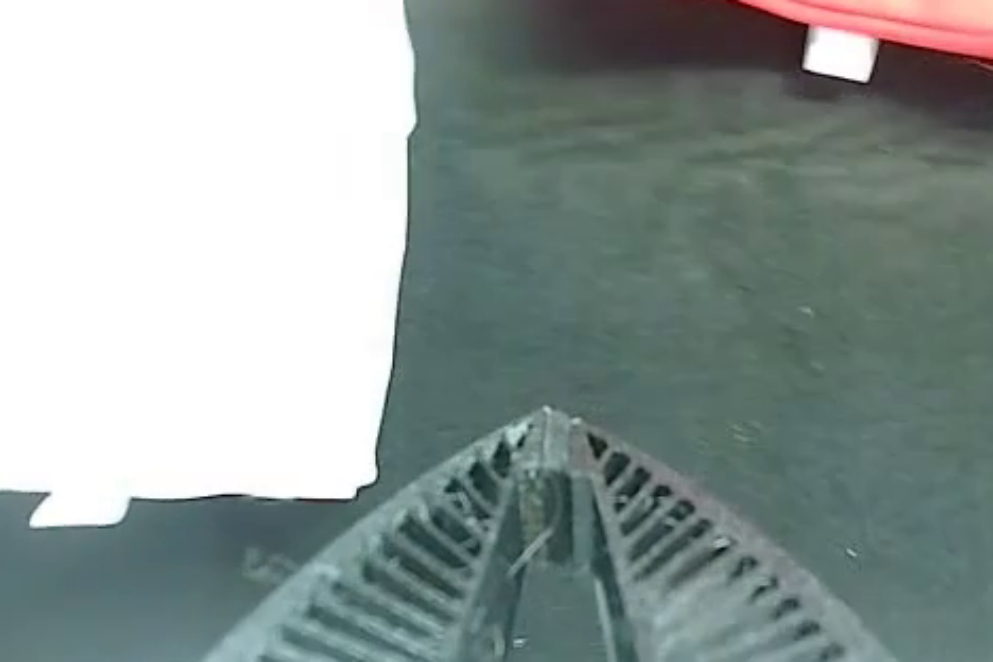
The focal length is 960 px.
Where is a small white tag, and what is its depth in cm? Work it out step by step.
Position in the image: (841, 54)
Opposite edges: (805, 47), (874, 62)
Apparent size = √((874 - 805)² + (62 - 47)²) = 71 px
Actual size ≈ 2.0 cm
Distance = focal length · actual size / apparent size = 960 · 2.0 / 71 = 27.0 cm
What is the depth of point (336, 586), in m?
0.095
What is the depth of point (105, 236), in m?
0.235
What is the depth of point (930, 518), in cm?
24.9
